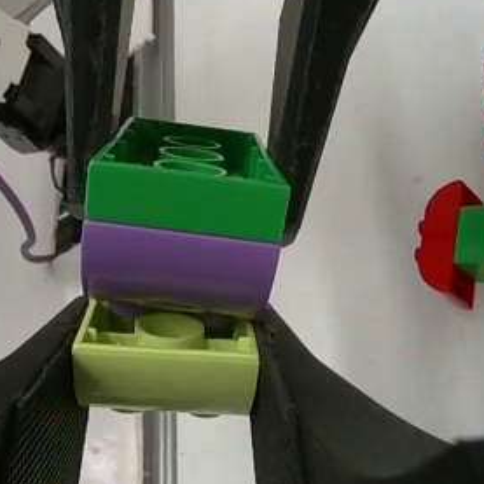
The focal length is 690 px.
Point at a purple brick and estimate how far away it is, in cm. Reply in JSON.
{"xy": [180, 268], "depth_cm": 11.1}
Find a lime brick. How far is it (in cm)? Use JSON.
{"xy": [166, 355], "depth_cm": 11.4}
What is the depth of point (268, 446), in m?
0.099
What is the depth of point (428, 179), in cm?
41.6
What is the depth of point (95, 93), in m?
0.120
